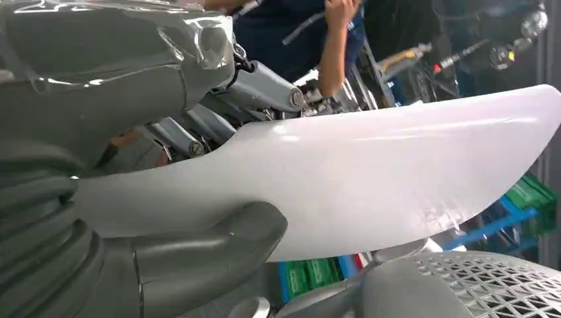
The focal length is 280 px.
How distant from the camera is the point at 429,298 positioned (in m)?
0.139

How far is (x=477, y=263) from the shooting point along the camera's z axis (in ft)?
0.558

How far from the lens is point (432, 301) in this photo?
0.446 ft

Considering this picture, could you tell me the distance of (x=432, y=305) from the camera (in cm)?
13.3

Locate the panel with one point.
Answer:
[370, 179]

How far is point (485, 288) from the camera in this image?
0.457 feet
